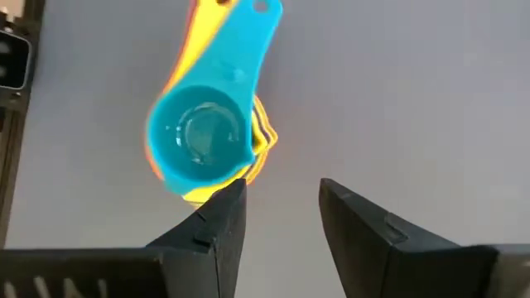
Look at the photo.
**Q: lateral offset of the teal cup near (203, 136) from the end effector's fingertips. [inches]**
My estimate is 2.0 in to the left.

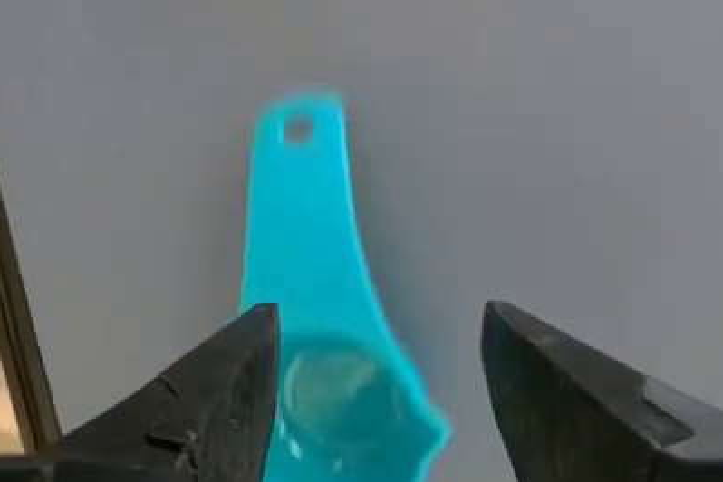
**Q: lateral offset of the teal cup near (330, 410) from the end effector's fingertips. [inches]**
My estimate is 0.5 in to the left.

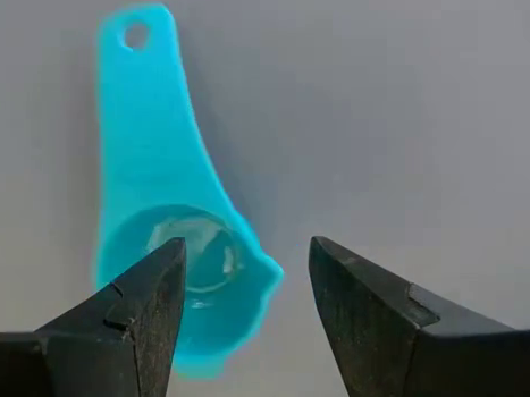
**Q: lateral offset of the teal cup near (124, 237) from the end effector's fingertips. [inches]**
My estimate is 1.8 in to the left.

